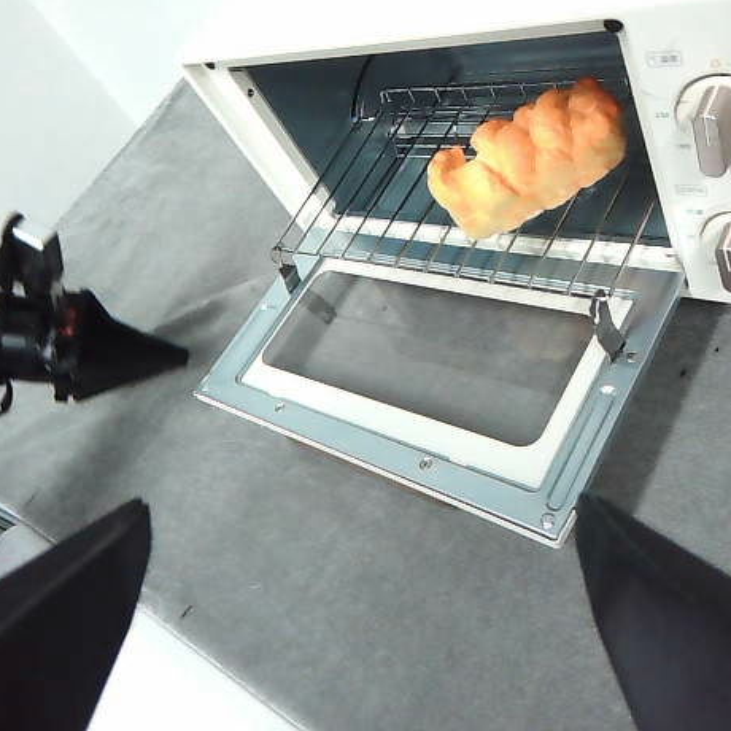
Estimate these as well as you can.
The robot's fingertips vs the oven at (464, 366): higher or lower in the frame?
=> In the frame, the robot's fingertips appear lower than the oven at (464, 366).
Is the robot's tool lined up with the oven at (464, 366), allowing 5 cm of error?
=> nope
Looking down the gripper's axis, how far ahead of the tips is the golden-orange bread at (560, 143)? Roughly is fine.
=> I'd say 27 cm.
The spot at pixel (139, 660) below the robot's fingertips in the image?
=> Yep.
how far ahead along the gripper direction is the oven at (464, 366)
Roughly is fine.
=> Something like 33 cm.
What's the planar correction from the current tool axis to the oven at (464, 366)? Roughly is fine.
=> Move the gripper 7 cm to the right and 11 cm down.
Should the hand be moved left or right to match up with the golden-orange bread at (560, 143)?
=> right
